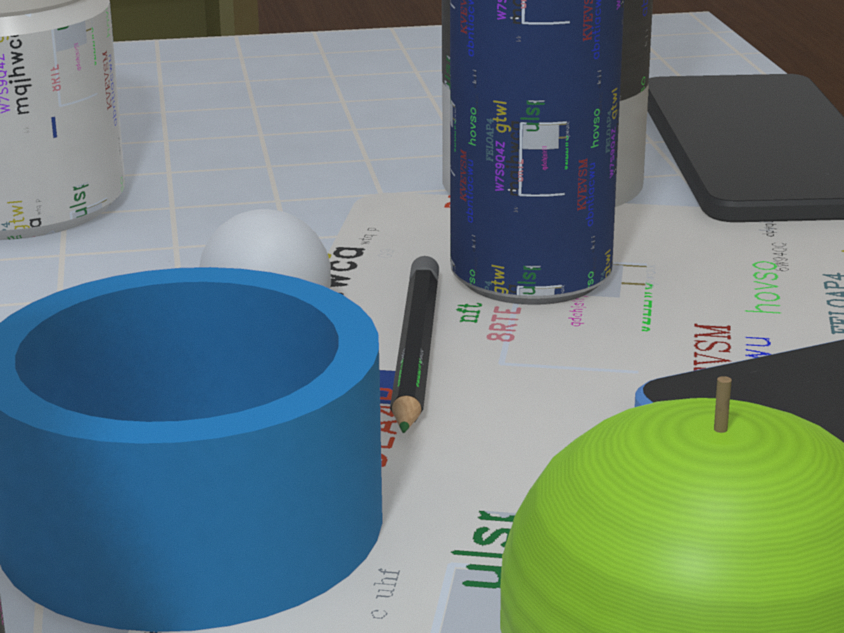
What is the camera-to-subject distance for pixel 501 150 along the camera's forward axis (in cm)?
51.5

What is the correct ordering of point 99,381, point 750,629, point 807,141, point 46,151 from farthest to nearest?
point 807,141
point 46,151
point 99,381
point 750,629

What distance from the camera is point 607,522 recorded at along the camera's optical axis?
0.297m

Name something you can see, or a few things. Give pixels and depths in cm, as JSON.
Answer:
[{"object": "pencil", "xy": [415, 342], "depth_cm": 49.3}]

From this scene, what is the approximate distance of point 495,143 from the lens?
51.5 centimetres

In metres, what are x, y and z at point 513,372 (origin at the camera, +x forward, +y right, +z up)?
(0.495, 0.027, -0.016)

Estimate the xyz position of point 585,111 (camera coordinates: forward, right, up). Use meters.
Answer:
(0.511, 0.049, 0.062)

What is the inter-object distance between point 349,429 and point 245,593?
0.142ft

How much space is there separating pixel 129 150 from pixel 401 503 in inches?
11.80

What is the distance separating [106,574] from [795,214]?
1.036ft

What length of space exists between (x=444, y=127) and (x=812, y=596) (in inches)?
14.24

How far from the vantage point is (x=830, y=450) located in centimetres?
31.0

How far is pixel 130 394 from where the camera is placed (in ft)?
1.456

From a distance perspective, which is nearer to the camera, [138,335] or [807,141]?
[138,335]

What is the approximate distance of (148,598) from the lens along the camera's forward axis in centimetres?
37.5

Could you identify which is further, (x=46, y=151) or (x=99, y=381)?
(x=46, y=151)

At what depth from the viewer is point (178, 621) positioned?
377mm

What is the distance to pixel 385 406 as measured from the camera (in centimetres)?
47.6
